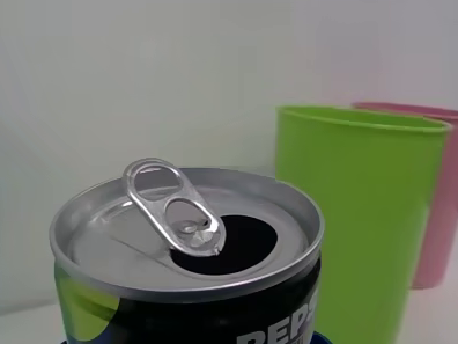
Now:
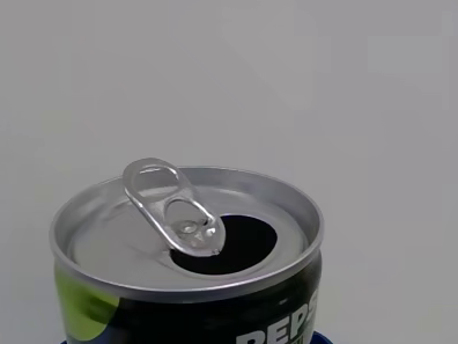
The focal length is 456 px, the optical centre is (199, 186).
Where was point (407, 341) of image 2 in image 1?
[116, 74]
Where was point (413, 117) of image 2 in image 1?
out of view
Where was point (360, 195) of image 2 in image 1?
out of view
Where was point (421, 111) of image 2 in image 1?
out of view
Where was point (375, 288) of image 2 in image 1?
[77, 27]
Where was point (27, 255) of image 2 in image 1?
out of view
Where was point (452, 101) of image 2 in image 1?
out of view
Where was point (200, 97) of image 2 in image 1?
out of view
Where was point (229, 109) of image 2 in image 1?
out of view
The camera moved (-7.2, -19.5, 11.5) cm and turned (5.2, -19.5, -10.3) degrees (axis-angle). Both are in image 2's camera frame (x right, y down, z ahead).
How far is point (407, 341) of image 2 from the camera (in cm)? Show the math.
In image 1: (116, 74)
Lens distortion: small
With the camera's turn undone = (116, 74) rotated by (-5.2, 19.5, 10.3) degrees = (290, 118)
Disparity in y = 118 - 341 = -223 px
Pixels from centre = 118 - 186 = -68 px
Depth = (focal length * move down - pixels from centre * move ahead) / disparity = (456 * (-19.5) - (-68) * 11.5) / (-223) = (-8892 - (-782)) / (-223) = -8110 / (-223) = 36.4 cm
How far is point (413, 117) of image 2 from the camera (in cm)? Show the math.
In image 1: out of view, so can't triangulate
Depth: about 31.8 cm
